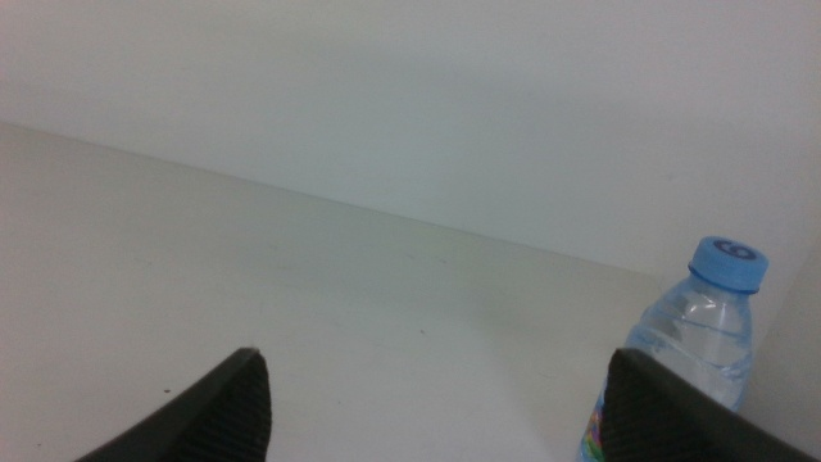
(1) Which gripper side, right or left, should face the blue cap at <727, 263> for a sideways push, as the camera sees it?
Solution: Right
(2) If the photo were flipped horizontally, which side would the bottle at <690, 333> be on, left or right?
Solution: Left
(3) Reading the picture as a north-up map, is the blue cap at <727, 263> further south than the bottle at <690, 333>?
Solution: No
